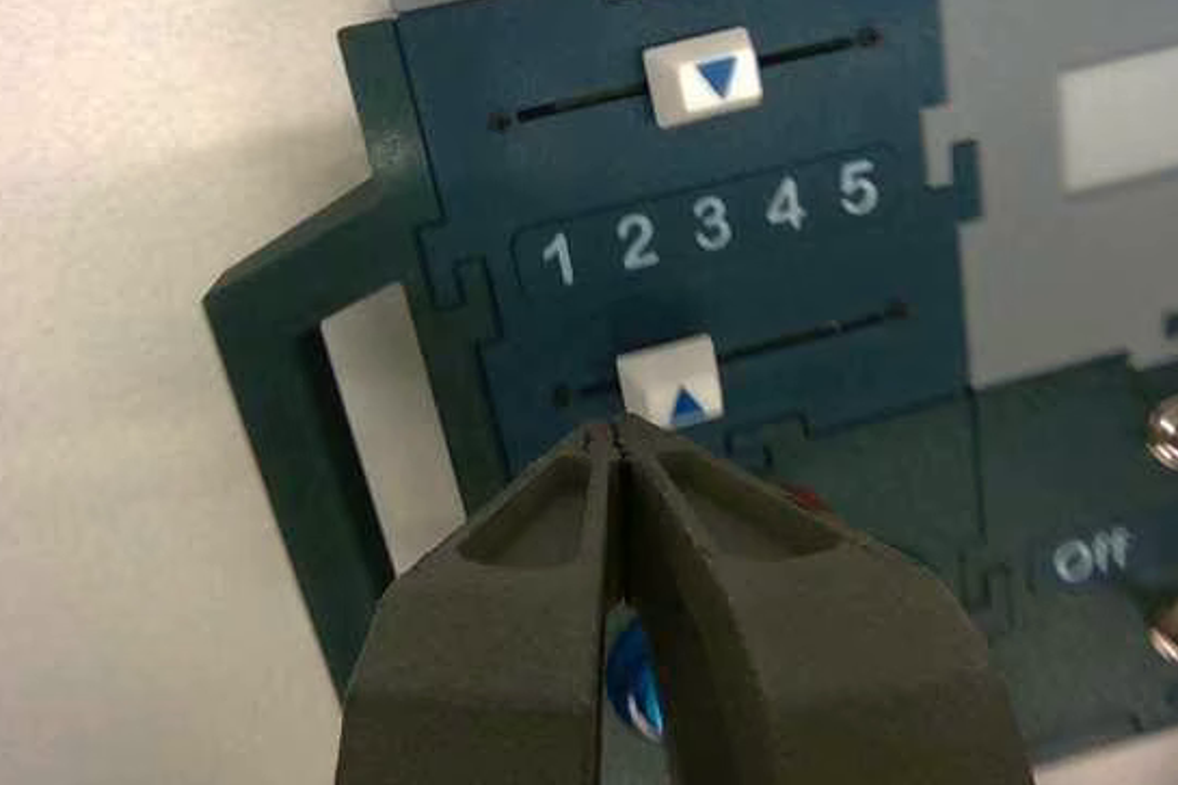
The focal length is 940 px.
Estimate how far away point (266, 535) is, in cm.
27.8
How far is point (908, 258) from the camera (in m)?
0.187
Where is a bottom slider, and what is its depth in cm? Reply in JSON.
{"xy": [671, 383], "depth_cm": 17.7}
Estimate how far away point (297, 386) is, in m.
0.177
